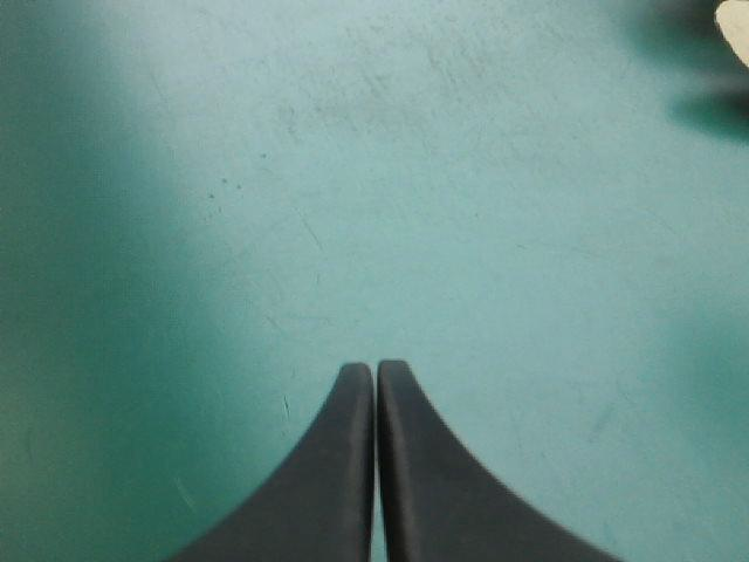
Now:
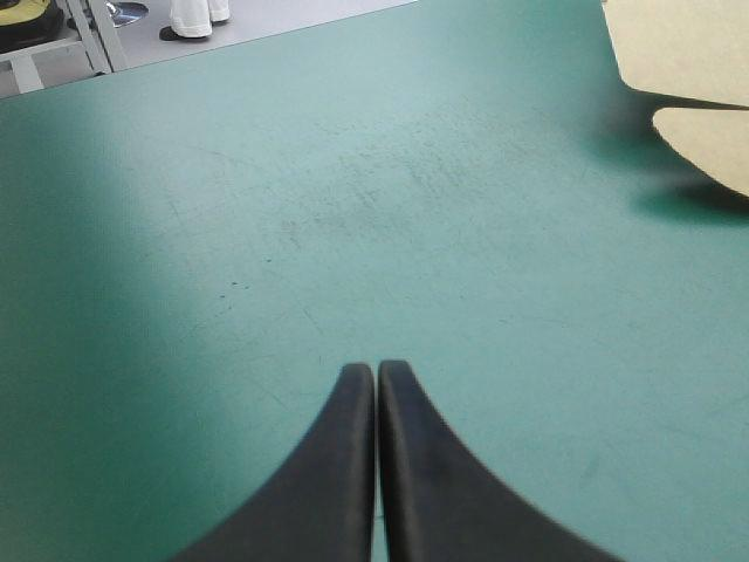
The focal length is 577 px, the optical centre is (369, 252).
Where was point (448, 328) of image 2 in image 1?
[461, 251]
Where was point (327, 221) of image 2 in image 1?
[330, 111]
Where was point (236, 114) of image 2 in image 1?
out of view
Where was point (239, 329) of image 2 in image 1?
[230, 236]
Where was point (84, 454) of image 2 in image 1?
[65, 369]
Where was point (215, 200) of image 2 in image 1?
[202, 74]
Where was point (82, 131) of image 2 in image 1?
out of view
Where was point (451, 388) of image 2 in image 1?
[459, 320]
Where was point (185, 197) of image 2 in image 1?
[166, 67]
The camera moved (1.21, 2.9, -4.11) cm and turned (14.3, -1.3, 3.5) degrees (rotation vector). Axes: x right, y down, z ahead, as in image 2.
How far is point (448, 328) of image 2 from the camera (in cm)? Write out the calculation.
In image 1: (461, 251)
Lens distortion: small
With the camera's turn undone = (461, 251) rotated by (-14.3, 1.3, -3.5) degrees = (482, 392)
Shift in y = 392 − 328 = 64 px
Pixels from centre = 392 − 252 = 140 px
Depth = (focal length × move down − pixels from centre × move ahead) ÷ shift = (577 × 2.9 − 140 × (-4.11)) ÷ 64 = (1673.3 − (-575.4)) ÷ 64 = 2248.7 ÷ 64 = 35.1 cm
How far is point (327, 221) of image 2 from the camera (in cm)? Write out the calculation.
In image 1: (330, 111)
Lens distortion: small
With the camera's turn undone = (330, 111) rotated by (-14.3, 1.3, -3.5) degrees = (340, 260)
Shift in y = 260 − 221 = 39 px
Pixels from centre = 260 − 252 = 8 px
Depth = (focal length × move down − pixels from centre × move ahead) ÷ shift = (577 × 2.9 − 8 × (-4.11)) ÷ 39 = (1673.3 − (-32.88)) ÷ 39 = 1706.18 ÷ 39 = 43.7 cm
